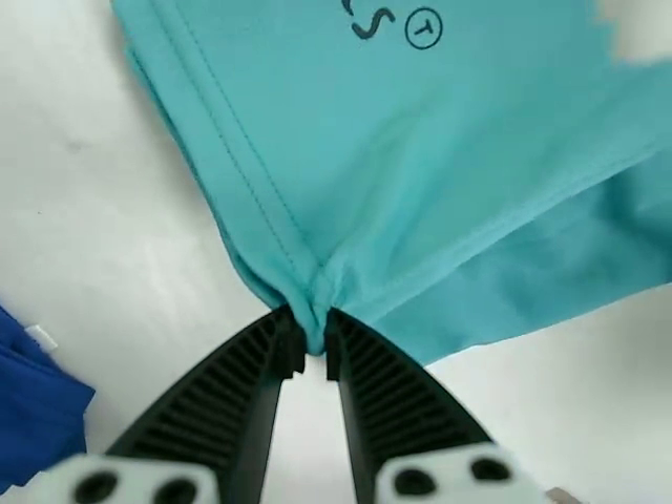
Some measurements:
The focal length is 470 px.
What's the z-distance of the point at 438,34 from the camera in centimetres?
I'd say 15.6 cm.
Which is the more faraway one, the point at 381,369 or the point at 422,105?
I think the point at 422,105.
So how far away from us is the point at 476,284 in this picture in centimetres?
Looks like 19.2 cm.
Distance of the point at 213,145 from the lens in centimetres?
Roughly 15.6 cm from the viewpoint.
